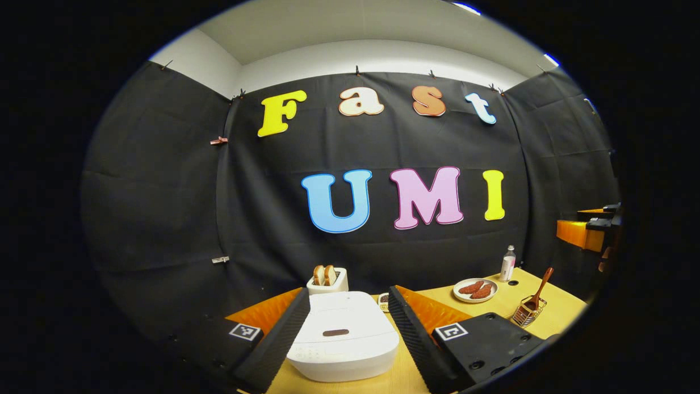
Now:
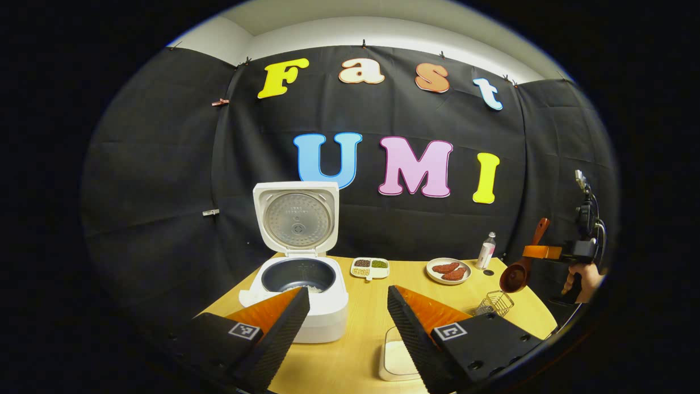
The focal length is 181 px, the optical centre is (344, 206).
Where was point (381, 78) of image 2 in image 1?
[381, 107]
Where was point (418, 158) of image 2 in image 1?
[428, 188]
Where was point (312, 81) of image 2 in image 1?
[313, 116]
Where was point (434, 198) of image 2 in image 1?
[448, 224]
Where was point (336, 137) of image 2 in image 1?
[345, 175]
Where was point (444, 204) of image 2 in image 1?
[459, 228]
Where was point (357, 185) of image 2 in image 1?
[372, 224]
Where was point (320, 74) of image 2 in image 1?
[320, 108]
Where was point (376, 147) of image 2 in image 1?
[387, 182]
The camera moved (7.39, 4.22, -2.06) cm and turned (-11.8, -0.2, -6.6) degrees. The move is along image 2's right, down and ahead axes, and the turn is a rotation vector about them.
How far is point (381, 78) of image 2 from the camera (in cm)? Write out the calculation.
Same point in image 1: (381, 107)
Lens distortion: too large to triangulate
Depth ~ 69.4 cm
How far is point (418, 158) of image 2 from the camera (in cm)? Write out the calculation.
Same point in image 1: (428, 188)
Lens distortion: too large to triangulate
Depth ~ 76.5 cm
